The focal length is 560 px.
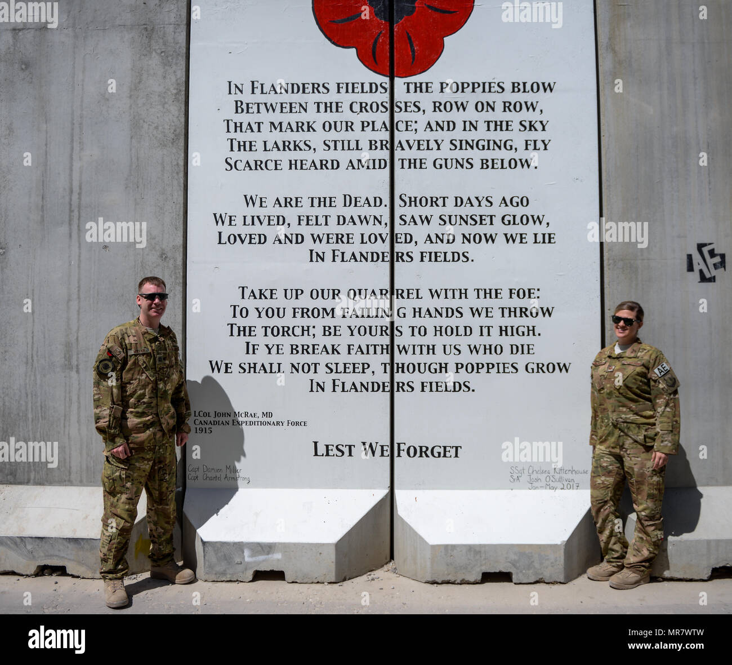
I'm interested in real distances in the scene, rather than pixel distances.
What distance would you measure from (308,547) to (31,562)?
2.11 metres

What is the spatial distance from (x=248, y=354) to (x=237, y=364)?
12cm

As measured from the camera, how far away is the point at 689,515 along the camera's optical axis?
13.7 ft

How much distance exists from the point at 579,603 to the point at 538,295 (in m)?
2.21

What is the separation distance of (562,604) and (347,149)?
3.67 metres

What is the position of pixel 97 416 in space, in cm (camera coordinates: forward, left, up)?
(379, 183, -57)

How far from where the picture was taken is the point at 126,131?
4.50m

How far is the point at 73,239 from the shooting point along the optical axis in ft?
14.8

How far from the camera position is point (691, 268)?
4402mm

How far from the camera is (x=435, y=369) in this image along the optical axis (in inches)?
172

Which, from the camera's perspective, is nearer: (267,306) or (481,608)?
(481,608)

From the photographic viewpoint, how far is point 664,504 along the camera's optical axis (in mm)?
4238

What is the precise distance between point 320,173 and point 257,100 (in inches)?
31.2

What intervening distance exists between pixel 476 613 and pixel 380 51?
13.9ft

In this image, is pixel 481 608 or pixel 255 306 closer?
pixel 481 608

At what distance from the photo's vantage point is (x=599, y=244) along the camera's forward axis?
4379 mm

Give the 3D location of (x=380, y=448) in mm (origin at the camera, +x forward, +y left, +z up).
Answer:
(4340, -117, -904)

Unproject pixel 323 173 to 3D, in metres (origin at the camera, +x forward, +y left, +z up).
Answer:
(4.43, 0.34, 1.27)

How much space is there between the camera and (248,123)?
446cm

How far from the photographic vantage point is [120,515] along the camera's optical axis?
381 cm
